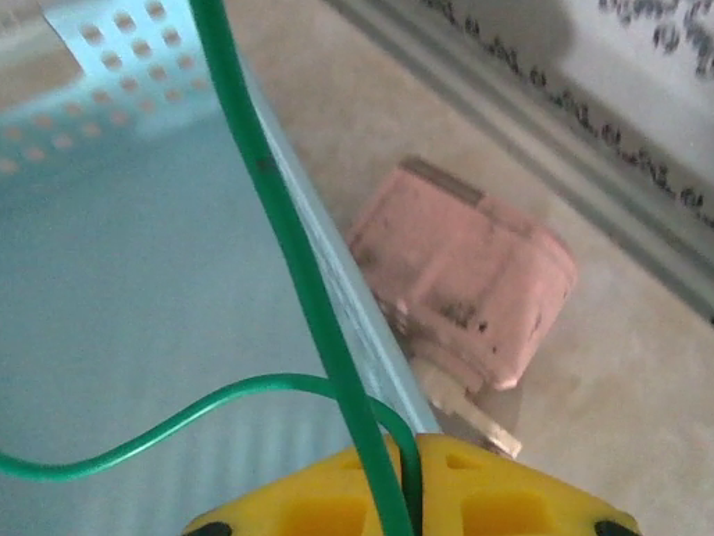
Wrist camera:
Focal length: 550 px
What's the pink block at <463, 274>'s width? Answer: 3.4 in
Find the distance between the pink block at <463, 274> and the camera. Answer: 8.1 in
